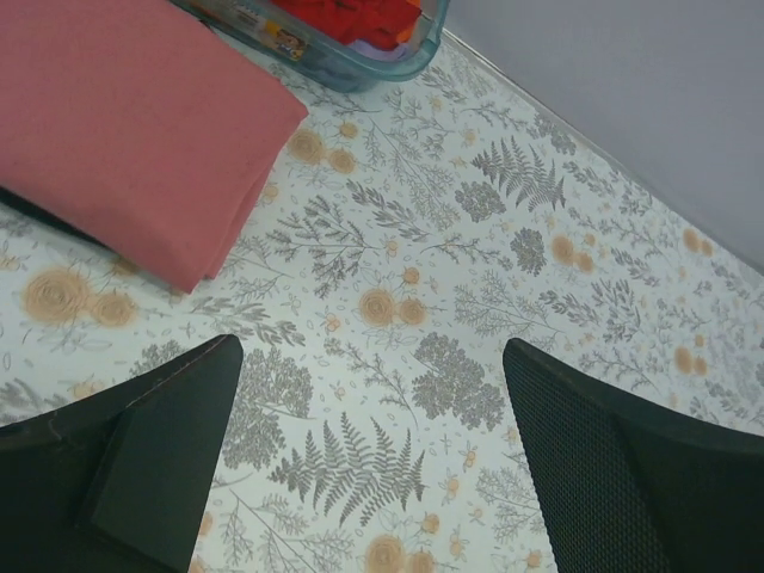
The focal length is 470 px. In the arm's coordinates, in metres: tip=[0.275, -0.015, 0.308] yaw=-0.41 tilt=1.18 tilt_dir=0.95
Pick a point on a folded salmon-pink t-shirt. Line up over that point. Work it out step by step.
Folded salmon-pink t-shirt: pixel (133, 119)
Spot straight below the gripper: (219, 386)
Offset right in the picture ≈ -0.093 m
Offset up in the picture ≈ 0.198 m
Picture right, in the arm's axes = (cos(yaw), sin(yaw)) = (cos(-0.41), sin(-0.41)) = (0.917, -0.399)
Picture up, in the arm's axes = (-sin(yaw), cos(yaw)) = (0.399, 0.917)
Move = offset right × picture right + offset up × picture up = -0.093 × (0.917, -0.399) + 0.198 × (0.399, 0.917) = (-0.006, 0.219) m
New position = tip + move = (0.275, -0.015) + (-0.006, 0.219) = (0.269, 0.204) m
Distance to move = √((-0.006)² + 0.219²) = 0.219 m
Already lined up (within 0.02 m)? 0.219 ≥ 0.02, so no
